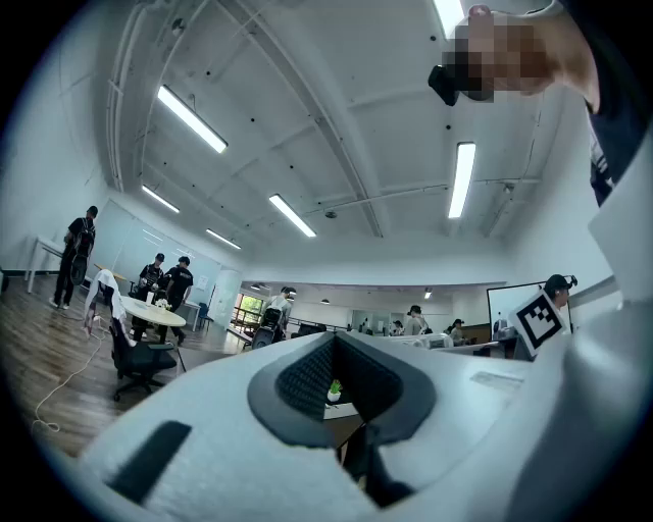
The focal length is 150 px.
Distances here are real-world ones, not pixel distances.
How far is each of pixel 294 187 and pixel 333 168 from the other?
0.97 meters

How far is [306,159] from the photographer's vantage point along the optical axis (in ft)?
8.06

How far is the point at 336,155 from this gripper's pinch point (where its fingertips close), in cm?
254.0

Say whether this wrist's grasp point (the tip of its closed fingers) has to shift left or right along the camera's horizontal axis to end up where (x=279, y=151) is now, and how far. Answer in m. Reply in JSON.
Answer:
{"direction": "left", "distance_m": 0.918}

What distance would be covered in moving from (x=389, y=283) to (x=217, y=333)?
211.19 inches

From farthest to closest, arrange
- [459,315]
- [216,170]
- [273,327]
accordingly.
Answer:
[459,315] → [216,170] → [273,327]

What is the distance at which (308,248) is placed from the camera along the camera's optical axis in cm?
478.0

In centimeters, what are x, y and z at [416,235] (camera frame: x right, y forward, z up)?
(205.6, 334.7, 57.1)

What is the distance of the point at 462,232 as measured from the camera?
9.267 feet

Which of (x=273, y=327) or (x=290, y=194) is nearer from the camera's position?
(x=273, y=327)

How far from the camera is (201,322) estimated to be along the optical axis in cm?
401.6

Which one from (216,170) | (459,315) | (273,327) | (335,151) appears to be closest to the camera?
(335,151)

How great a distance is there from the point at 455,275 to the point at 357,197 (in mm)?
2528

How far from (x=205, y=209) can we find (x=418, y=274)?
6.27 meters

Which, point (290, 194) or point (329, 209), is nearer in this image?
point (329, 209)

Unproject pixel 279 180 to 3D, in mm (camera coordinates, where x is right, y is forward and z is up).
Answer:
(-1076, 2959, 1653)

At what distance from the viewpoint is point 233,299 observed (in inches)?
205.49

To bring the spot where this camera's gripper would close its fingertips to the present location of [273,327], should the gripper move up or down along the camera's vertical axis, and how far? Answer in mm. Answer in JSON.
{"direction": "down", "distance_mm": 1102}

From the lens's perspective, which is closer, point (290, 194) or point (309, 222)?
point (290, 194)

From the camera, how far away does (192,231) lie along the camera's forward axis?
416.7cm

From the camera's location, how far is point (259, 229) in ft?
16.68

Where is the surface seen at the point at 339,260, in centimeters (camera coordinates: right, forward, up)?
(24.7, 408.2, -4.0)

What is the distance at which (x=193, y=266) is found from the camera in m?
4.18

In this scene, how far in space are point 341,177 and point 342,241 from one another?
74.96 inches

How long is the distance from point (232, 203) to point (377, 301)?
6134mm

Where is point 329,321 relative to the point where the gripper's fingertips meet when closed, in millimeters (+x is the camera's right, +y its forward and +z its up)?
(-46, 5652, -2406)

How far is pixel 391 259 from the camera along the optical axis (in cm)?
342.4
